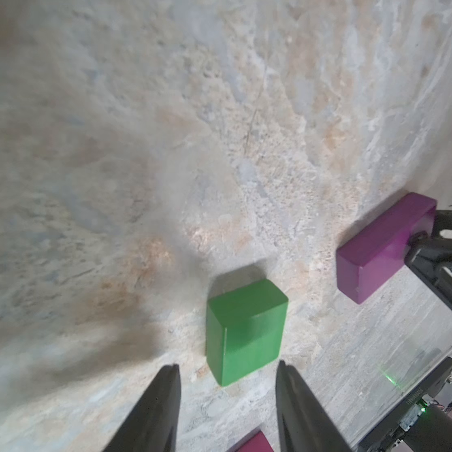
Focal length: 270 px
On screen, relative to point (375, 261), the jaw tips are lower.
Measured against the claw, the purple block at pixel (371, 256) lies right.
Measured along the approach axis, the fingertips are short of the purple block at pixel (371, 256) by 4.3 cm.
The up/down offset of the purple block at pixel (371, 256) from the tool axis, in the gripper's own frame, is 1.7 cm up.
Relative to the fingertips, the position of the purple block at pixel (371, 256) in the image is higher.
